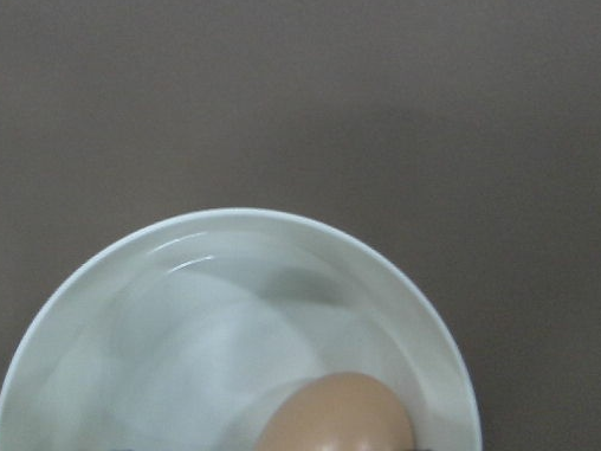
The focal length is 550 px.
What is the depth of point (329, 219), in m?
0.18
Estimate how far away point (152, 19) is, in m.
0.18
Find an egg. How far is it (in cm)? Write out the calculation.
Pixel: (346, 410)
Opposite edges: (277, 411), (406, 411)
Apparent size = 406 - 277 = 129 px
True size ~ 3.4 cm
Distance = focal length * true size / apparent size = 550 * 3.4 / 129 = 14.5 cm
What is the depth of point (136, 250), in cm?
14.3
